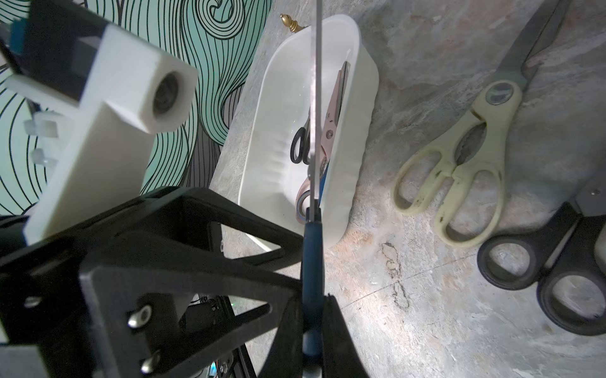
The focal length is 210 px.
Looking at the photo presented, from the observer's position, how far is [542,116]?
148 mm

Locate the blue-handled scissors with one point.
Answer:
[312, 255]

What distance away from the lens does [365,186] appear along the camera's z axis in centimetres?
23.8

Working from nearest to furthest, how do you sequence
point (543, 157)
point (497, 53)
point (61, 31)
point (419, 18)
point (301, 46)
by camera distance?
point (61, 31) → point (543, 157) → point (497, 53) → point (419, 18) → point (301, 46)

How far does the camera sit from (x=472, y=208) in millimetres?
168

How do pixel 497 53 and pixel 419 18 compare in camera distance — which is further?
pixel 419 18

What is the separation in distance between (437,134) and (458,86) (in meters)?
0.041

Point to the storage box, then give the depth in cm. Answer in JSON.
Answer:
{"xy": [352, 183], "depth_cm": 23.5}

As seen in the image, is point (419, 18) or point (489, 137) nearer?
point (489, 137)

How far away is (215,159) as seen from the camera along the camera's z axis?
58.5 cm

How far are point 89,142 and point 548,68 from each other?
10.58 inches

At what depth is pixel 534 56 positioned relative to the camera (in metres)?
0.154

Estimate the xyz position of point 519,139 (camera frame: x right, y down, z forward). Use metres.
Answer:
(0.153, -0.032, 0.154)

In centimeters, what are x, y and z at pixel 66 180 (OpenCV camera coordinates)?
(-9.1, -0.2, 8.0)

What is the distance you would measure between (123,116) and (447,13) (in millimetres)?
269

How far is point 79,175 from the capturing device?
8.4 cm

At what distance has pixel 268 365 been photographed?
61mm

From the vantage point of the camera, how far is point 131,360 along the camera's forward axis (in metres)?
0.083

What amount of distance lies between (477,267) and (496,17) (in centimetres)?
18.9
